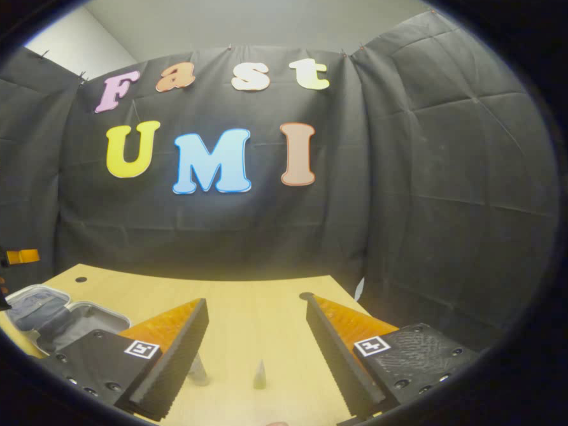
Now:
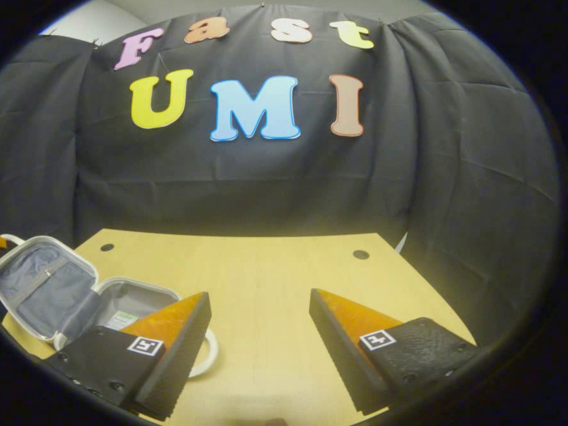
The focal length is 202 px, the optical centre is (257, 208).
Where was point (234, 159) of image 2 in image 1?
[193, 211]
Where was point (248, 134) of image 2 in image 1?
[205, 187]
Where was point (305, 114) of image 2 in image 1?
[257, 167]
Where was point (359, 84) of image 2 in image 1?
[310, 130]
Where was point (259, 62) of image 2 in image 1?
[218, 113]
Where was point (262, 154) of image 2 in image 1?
[217, 206]
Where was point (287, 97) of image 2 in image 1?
[240, 151]
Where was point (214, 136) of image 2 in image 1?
[176, 189]
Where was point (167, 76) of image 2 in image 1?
[137, 127]
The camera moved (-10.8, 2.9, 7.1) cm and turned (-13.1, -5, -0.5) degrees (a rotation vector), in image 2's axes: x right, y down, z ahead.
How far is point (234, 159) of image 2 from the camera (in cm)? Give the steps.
Match in image 1: (193, 211)
Lens distortion: too large to triangulate
Depth ≈ 70.5 cm
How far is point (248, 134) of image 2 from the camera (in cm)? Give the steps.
Match in image 1: (205, 187)
Lens distortion: too large to triangulate
Depth ≈ 67.6 cm
